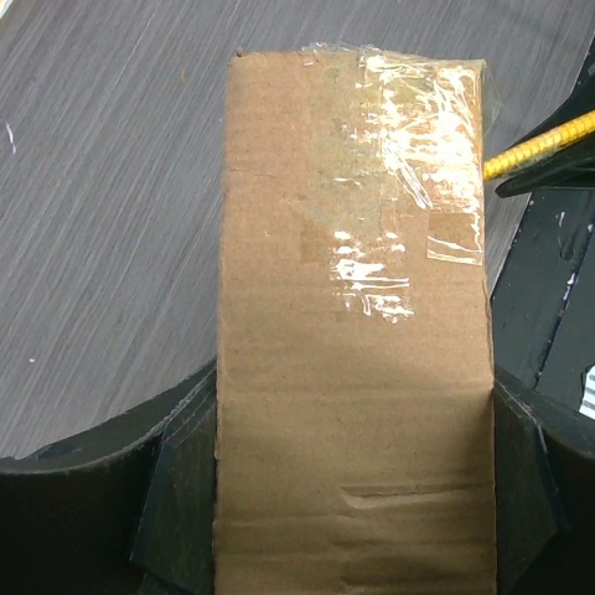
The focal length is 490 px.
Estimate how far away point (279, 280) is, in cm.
10.5
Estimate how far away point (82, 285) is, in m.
0.343
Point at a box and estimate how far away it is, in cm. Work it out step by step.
Location: (356, 474)
Endpoints: (220, 321), (489, 321)
Size in pixels = 489 - 220 = 269 px
Real size ≈ 5.9 cm
Distance from the camera = focal length · real size / size in pixels = 490 · 5.9 / 269 = 10.7 cm
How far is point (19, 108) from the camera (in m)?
0.348
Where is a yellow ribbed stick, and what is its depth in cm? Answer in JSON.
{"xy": [543, 145], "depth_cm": 24.9}
